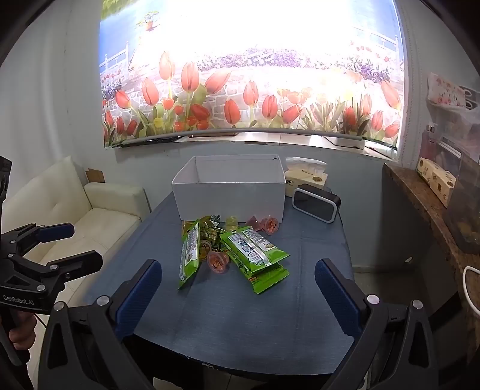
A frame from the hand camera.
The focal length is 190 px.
Can the camera see the open white box right now? Return a boolean.
true
Find a tissue box. Give the pixel, then the depth in cm.
(x=306, y=177), 52.9 centimeters
